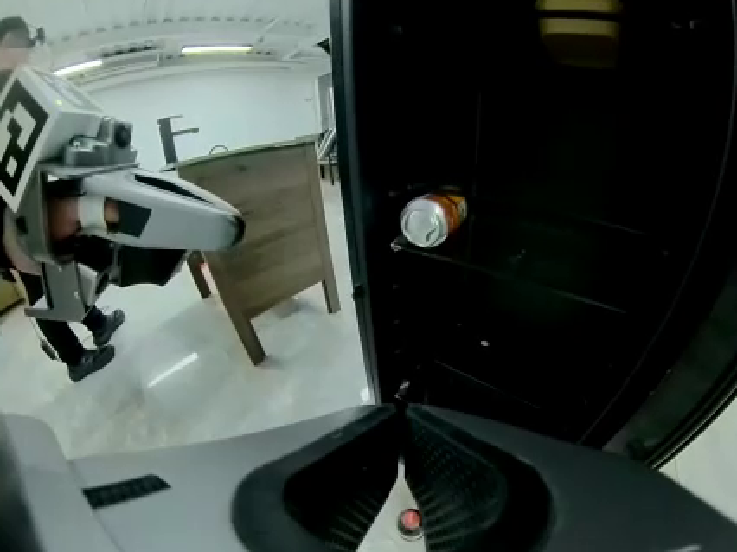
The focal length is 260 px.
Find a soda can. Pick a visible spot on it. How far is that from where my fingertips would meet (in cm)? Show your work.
Where the fingertips would meet: pixel (387, 398), depth ≈ 10.7 cm
Soda can: pixel (429, 218), depth ≈ 29.6 cm
Forward = object depth - fingertip depth = 29.6 - 10.7 = 18.9 cm
Right of the fingertips ≈ 3.7 cm
Down from the fingertips ≈ -11.7 cm
Total distance = √(forward² + right² + down²) = √(18.9² + 3.7² + (-11.7)²) = 22.5 cm
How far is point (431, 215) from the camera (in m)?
0.29
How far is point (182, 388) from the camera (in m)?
0.80
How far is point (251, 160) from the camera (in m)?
0.71
